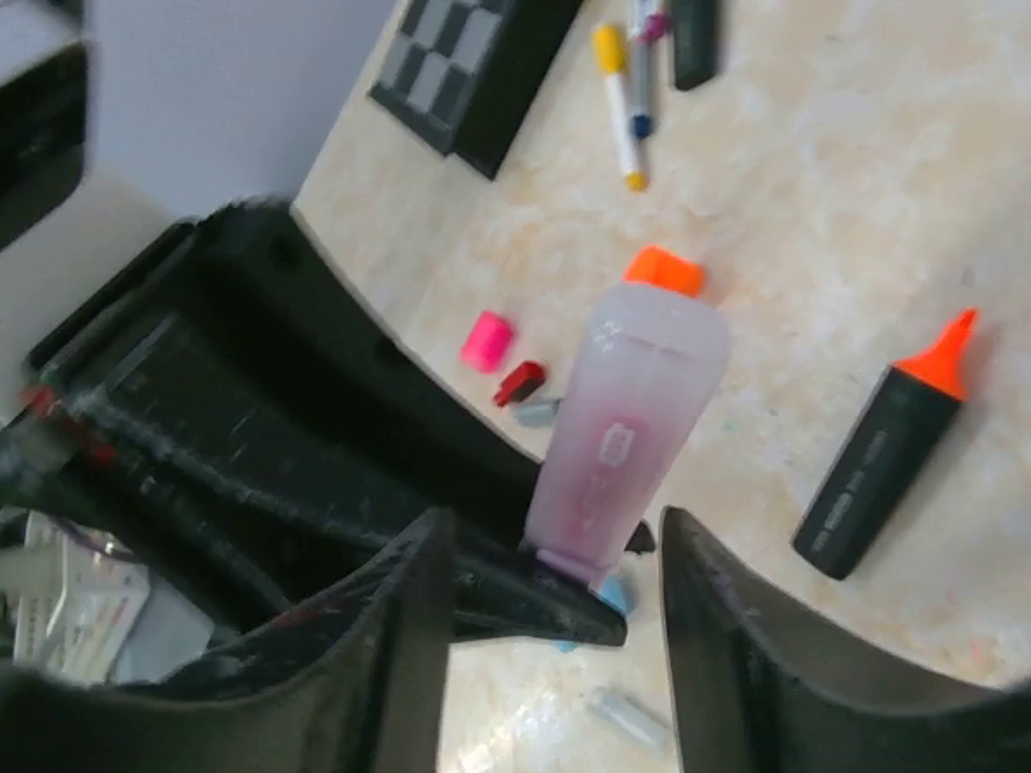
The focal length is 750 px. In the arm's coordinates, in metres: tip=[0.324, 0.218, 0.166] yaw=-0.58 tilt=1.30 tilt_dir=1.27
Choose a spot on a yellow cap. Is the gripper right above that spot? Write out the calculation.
Yellow cap: pixel (609, 42)
Going straight down, the gripper lands at: (581, 528)
Gap right in the picture ~ -0.109 m, after correcting for the viewing angle (in raw pixels, the point is right of the landing spot)
Gap up in the picture ~ 0.294 m
Picture right, in the arm's axes = (cos(yaw), sin(yaw)) = (cos(-0.58), sin(-0.58)) = (0.836, -0.548)
Picture up, in the arm's axes = (-sin(yaw), cos(yaw)) = (0.548, 0.836)
Move = gap right * picture right + gap up * picture up = -0.109 * (0.836, -0.548) + 0.294 * (0.548, 0.836) = (0.070, 0.306) m
Target = tip + move = (0.324, 0.218) + (0.070, 0.306) = (0.394, 0.524) m
Length of the move = sqrt(0.070**2 + 0.306**2) = 0.314 m
Lined up (within 0.02 m)? 0.314 >= 0.02, so no
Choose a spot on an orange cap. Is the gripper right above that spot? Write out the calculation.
Orange cap: pixel (669, 267)
Going straight down, the gripper lands at: (581, 528)
Gap right in the picture ~ -0.069 m, after correcting for the viewing angle (in raw pixels, the point is right of the landing spot)
Gap up in the picture ~ 0.138 m
Picture right, in the arm's axes = (cos(yaw), sin(yaw)) = (cos(-0.58), sin(-0.58)) = (0.836, -0.548)
Picture up, in the arm's axes = (-sin(yaw), cos(yaw)) = (0.548, 0.836)
Move = gap right * picture right + gap up * picture up = -0.069 * (0.836, -0.548) + 0.138 * (0.548, 0.836) = (0.018, 0.153) m
Target = tip + move = (0.324, 0.218) + (0.018, 0.153) = (0.342, 0.371) m
Length of the move = sqrt(0.018**2 + 0.153**2) = 0.154 m
Lined up (within 0.02 m)? 0.154 >= 0.02, so no
